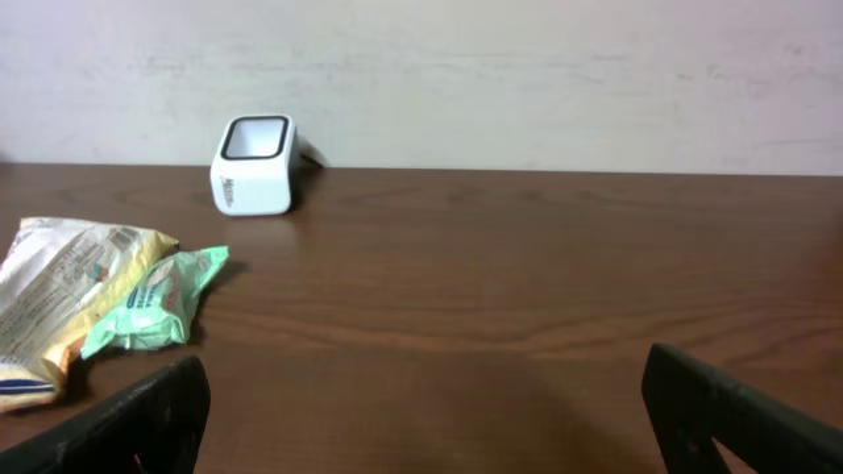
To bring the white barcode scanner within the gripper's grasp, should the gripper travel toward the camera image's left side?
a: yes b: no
a: yes
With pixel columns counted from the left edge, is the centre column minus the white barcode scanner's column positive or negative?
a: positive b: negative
a: positive
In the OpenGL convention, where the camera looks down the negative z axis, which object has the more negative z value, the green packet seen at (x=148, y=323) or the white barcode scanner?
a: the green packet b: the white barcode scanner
b: the white barcode scanner
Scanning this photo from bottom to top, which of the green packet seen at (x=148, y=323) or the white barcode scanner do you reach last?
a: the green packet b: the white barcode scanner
b: the white barcode scanner
